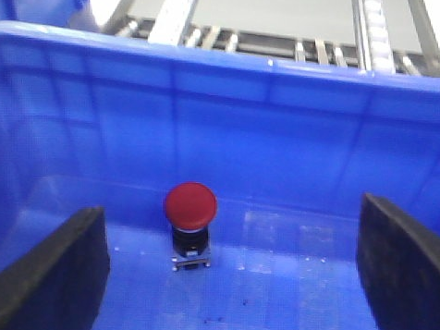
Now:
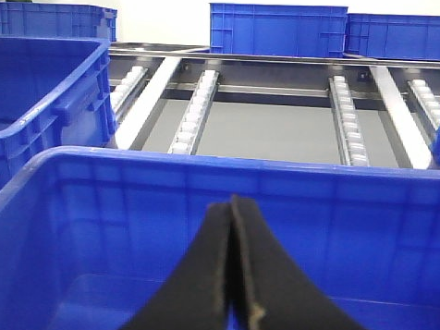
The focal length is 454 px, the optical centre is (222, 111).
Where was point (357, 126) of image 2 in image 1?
[380, 6]
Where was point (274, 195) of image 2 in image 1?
[287, 106]
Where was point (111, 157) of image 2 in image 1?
[70, 43]
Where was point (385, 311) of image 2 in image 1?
hidden
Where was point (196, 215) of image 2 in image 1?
[184, 122]
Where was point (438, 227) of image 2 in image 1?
out of view
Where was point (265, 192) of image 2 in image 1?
[276, 102]
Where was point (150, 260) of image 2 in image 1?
[127, 165]
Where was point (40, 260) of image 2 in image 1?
out of view
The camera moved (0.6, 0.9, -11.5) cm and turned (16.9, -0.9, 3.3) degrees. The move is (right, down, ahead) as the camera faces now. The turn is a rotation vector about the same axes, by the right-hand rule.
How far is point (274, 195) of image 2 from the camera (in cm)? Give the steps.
Same point in image 1: (287, 106)
Lens distortion: small
Corrected for the turn = (287, 106) rotated by (-16.9, 0.9, -3.3) degrees = (301, 239)
Disparity in y = 239 − 195 = 44 px
Pixels from centre = 239 − 111 = 128 px
Depth = (focal length × move down − pixels from centre × move ahead) ÷ disparity = (454 × 0.9 − 128 × (-11.5)) ÷ 44 = (408.6 − (-1472)) ÷ 44 = 1880.6 ÷ 44 = 42.7 cm
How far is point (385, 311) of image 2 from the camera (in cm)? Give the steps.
Same point in image 1: hidden, so can't triangulate
Depth by eye ≈ 46.8 cm
